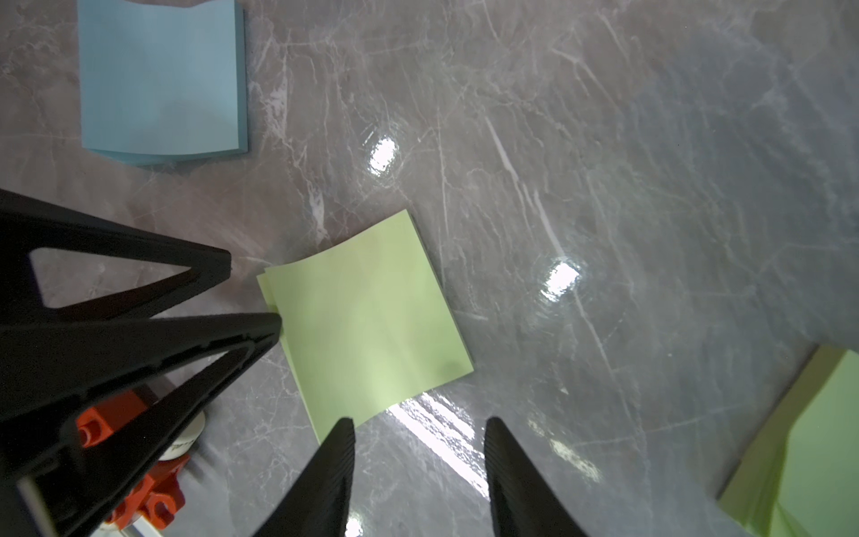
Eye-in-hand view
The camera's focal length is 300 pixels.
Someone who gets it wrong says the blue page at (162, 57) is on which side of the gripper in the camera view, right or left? right
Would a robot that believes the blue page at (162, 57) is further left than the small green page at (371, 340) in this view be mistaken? no
